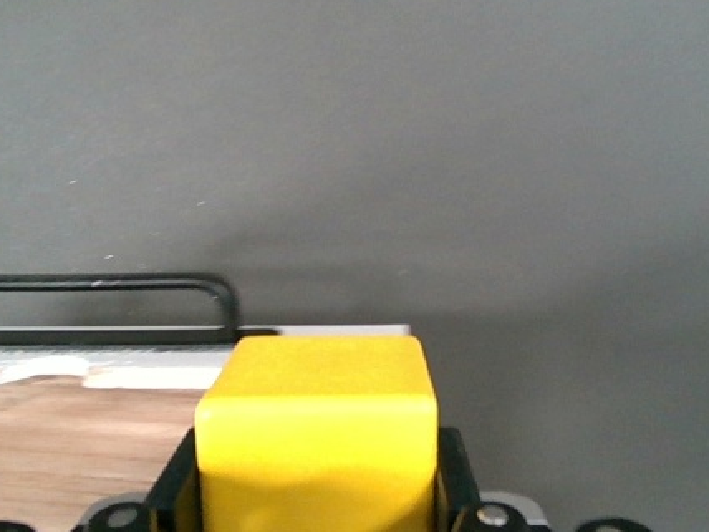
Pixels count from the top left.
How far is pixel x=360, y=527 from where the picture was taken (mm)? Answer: 131 millimeters
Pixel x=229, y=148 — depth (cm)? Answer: 43.8 centimeters
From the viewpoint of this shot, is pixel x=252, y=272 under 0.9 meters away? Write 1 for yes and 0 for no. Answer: 1
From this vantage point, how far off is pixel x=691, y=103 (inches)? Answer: 16.8 inches
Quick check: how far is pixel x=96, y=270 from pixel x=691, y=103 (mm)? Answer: 426 millimeters
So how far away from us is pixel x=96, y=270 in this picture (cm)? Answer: 45.3 centimeters
